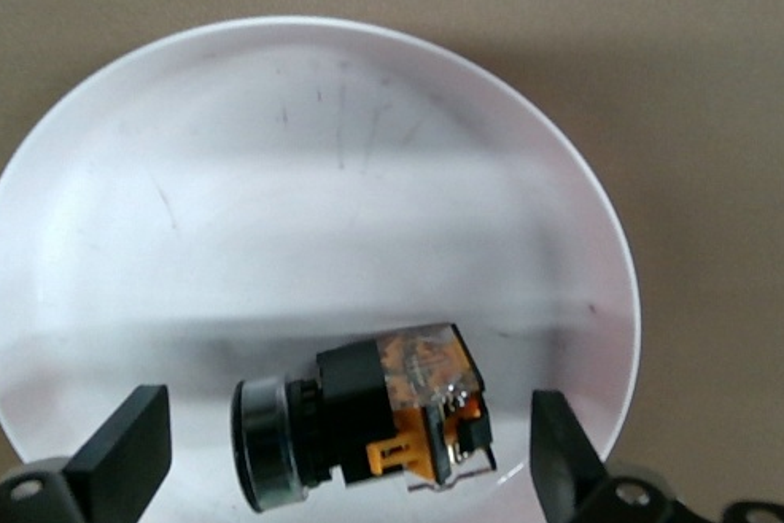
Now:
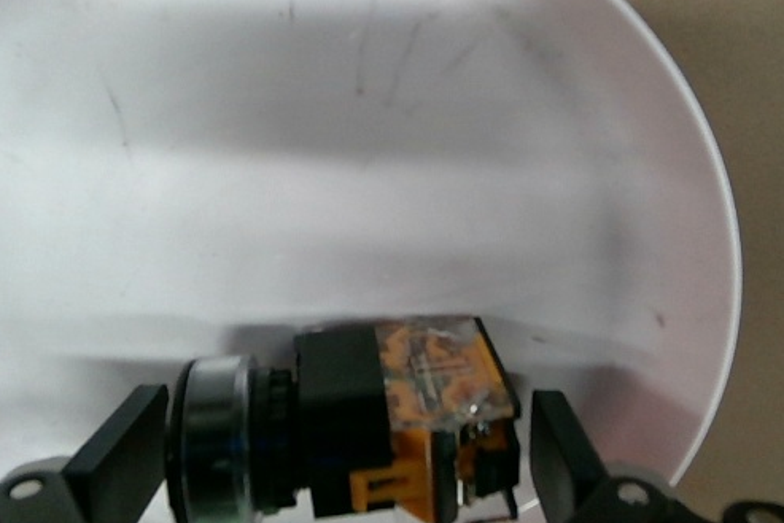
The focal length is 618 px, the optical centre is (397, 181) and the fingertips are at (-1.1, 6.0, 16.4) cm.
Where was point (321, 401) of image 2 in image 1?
[340, 397]
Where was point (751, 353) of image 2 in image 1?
[658, 328]
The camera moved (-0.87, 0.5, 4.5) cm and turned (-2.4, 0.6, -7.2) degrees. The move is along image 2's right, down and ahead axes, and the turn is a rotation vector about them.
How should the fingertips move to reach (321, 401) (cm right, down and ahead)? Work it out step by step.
In image 1: (340, 397)
Lens distortion: small
With the camera's turn undone = (340, 397) rotated by (2.4, -0.6, 7.2) degrees = (310, 360)
Disparity in y = 360 - 401 = -41 px
Pixels from centre = 360 - 181 = 179 px
Depth = (focal length × move down - pixels from centre × move ahead) / disparity = (618 × 0.5 - 179 × 4.5) / (-41) = (309 - 805.5) / (-41) = -496.5 / (-41) = 12.1 cm
Right of the camera = (x - centre x) × depth / focal length = (321 - 397) × 12.1 / 618 = -1.5 cm
Down from the camera = (y - centre y) × depth / focal length = (401 - 181) × 12.1 / 618 = 4.3 cm
Offset = (right, down, depth) - fingertips = (-1.5, 4.3, 12.1) - (-1.1, 6.0, 16.4) = (-0.4, -1.7, -4.3) cm
Between the fingers? no
